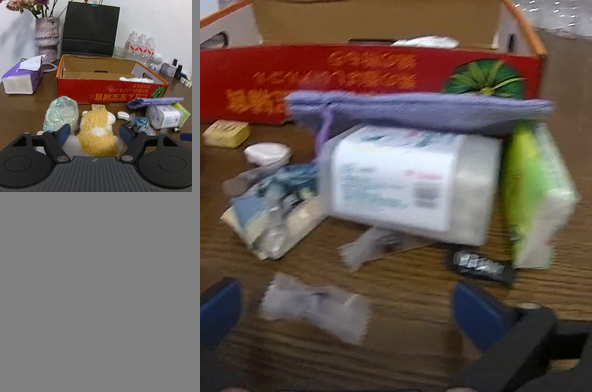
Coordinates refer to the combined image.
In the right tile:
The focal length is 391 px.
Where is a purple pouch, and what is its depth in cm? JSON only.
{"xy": [416, 110], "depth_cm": 19.2}
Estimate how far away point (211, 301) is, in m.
0.11
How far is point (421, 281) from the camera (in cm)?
18.1
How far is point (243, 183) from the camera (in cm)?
23.0
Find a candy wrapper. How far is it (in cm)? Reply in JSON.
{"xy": [313, 303], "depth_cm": 16.7}
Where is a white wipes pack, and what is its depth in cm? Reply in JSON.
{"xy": [410, 181], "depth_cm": 16.8}
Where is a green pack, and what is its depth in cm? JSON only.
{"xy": [537, 191], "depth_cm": 15.6}
